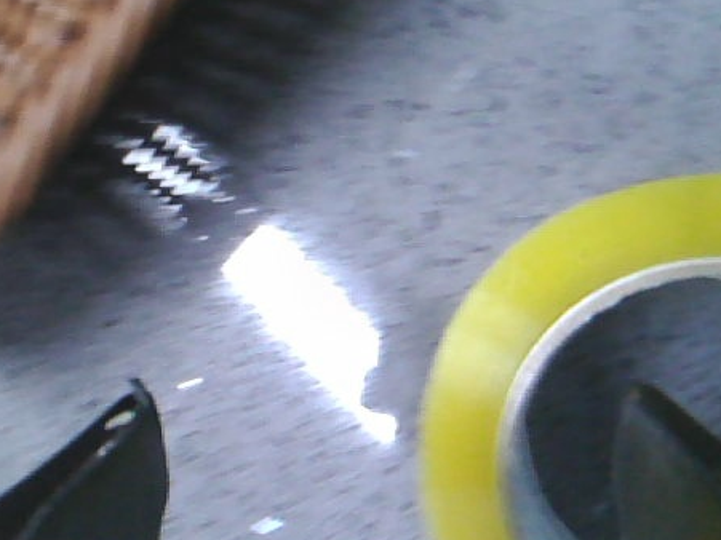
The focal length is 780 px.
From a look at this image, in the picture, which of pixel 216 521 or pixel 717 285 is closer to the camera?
pixel 717 285

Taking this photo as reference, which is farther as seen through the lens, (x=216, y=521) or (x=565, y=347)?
(x=216, y=521)

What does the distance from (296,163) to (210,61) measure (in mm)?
39

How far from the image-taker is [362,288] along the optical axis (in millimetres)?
210

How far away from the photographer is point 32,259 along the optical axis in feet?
0.766

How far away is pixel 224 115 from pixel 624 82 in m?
0.107

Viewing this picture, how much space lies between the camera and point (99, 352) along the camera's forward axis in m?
0.229

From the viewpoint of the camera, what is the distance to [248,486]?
0.714 ft

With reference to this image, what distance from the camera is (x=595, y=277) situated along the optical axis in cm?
15.3

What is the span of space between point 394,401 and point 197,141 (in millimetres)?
90

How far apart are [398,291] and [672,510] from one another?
11.8 cm

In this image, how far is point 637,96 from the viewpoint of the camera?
0.631ft

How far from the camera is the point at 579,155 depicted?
0.642ft

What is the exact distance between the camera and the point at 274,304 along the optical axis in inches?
8.48

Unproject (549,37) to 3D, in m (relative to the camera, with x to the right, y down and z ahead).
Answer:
(0.048, -0.060, 0.197)

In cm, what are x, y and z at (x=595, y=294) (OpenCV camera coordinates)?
(4.6, 0.5, 15.3)

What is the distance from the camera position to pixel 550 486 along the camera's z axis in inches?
7.79

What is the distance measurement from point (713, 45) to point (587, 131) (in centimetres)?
3.6

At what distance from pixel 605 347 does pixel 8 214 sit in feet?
0.462

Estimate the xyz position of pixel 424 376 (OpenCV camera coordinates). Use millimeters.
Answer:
(17, 28, 206)

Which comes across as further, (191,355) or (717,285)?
(191,355)
